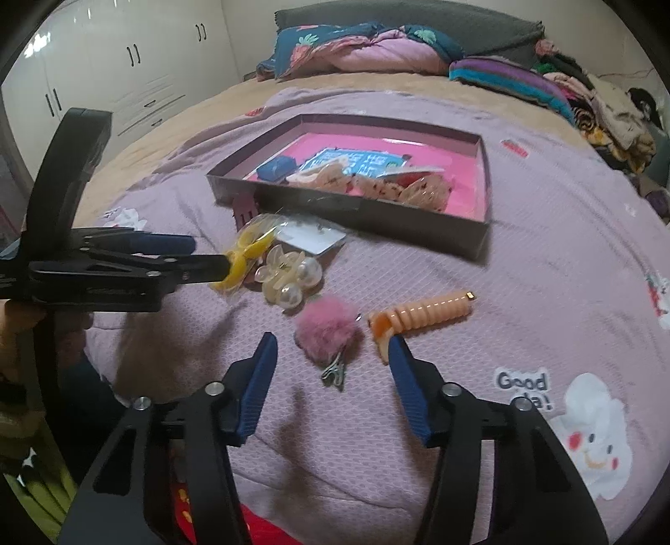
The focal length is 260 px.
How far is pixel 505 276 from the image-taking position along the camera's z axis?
17.6 centimetres

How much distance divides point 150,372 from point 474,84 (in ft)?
4.348

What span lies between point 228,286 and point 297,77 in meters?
1.389

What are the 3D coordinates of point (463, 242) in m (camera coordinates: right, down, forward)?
(0.104, -0.026, 0.185)

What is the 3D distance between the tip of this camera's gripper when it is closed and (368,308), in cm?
5.5

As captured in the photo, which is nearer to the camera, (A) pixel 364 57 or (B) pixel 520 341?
(B) pixel 520 341

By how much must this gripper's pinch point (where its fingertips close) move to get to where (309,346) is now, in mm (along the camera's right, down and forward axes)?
(-15, 6, 20)

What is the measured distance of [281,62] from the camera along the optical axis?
1.006 meters

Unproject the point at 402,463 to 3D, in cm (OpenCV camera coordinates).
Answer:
(3.8, 10.3, 10.9)

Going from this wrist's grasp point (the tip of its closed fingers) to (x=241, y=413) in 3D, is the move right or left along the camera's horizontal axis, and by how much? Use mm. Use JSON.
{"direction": "left", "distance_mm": 29}

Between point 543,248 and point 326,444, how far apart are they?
0.250m

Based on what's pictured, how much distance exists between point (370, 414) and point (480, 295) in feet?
0.383

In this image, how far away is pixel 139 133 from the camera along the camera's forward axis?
145.4cm

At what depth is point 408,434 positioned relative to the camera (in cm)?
12.0

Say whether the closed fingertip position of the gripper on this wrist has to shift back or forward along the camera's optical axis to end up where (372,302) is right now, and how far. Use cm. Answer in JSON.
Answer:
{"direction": "forward", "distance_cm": 5.0}

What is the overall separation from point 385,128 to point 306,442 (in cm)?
40.3

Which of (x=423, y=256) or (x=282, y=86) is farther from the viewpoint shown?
(x=282, y=86)

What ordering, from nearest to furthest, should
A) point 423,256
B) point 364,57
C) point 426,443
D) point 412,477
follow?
point 426,443 → point 412,477 → point 423,256 → point 364,57

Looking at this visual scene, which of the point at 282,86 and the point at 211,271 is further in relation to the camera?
the point at 282,86

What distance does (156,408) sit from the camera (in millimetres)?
62

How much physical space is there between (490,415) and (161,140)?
1.049 meters

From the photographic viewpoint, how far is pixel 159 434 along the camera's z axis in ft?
0.180

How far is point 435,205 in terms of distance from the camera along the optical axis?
0.185 m

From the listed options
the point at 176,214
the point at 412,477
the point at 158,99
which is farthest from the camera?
the point at 158,99

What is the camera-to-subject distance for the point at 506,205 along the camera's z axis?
0.757ft

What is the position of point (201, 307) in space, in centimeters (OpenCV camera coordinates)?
(-10.8, 2.6, 19.2)

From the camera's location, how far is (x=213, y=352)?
16.6 cm
